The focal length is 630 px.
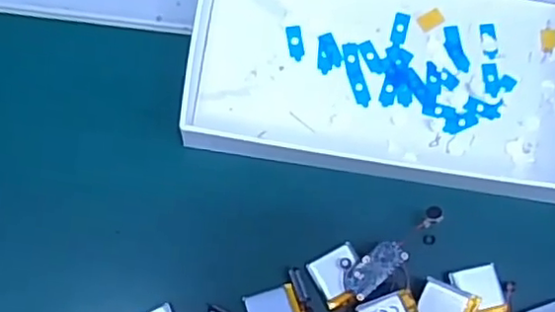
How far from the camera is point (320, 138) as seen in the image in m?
0.285

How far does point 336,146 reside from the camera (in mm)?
284

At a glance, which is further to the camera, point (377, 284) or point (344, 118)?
point (344, 118)

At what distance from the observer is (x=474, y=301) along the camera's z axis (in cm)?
25.9

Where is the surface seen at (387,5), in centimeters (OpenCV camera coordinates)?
(5.0, -6.8, 30.4)

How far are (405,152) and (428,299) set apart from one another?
6.6 cm

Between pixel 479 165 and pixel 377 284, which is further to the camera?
pixel 479 165

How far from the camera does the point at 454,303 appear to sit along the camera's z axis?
25.9 cm

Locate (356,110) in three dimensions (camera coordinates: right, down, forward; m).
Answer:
(0.035, -0.020, 0.290)

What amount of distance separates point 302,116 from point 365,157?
0.034 m

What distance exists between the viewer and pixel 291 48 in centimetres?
29.6

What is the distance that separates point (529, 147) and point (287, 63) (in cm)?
11.5

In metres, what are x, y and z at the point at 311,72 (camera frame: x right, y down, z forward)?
(0.015, -0.037, 0.294)

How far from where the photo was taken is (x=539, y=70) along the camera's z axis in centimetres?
30.2

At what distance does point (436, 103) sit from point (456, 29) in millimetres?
37

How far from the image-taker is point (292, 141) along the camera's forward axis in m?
0.283

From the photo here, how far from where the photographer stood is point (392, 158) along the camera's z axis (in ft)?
0.938

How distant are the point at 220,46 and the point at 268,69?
2.4cm

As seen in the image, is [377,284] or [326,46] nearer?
[377,284]

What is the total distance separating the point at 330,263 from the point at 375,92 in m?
0.081

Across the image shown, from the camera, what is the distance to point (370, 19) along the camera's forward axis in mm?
301
